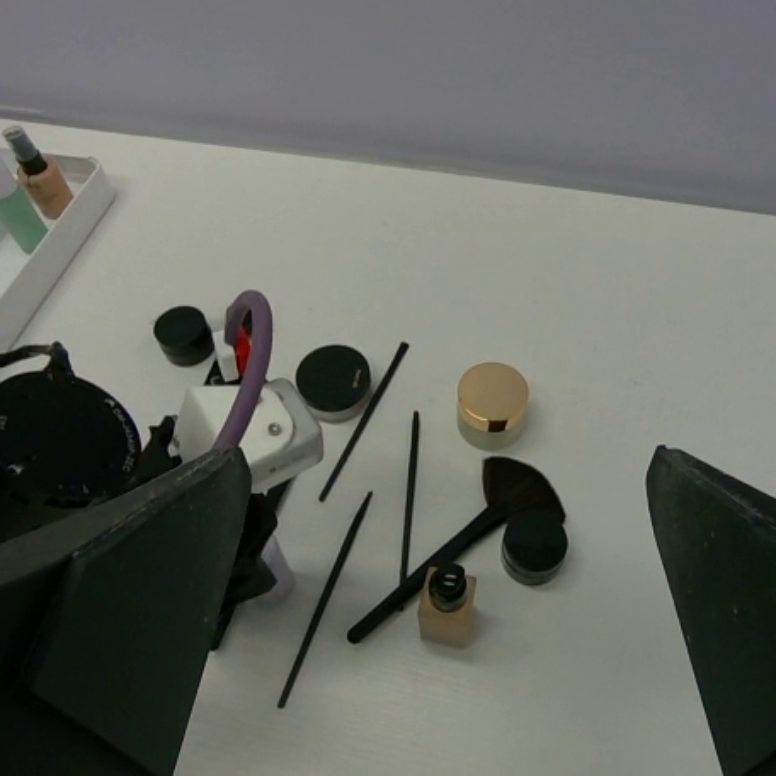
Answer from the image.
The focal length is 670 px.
If the gold-lidded jar were slid straight toward the tan bottle at (38,172), would it move right or left across the image?
Left
To slide the tan bottle at (38,172) away from the gold-lidded jar, which way do I push it, right or left, from the camera's view?
Left
Turn the image upside down: which of the tan bottle at (38,172) or the gold-lidded jar would now appear higher?
The gold-lidded jar
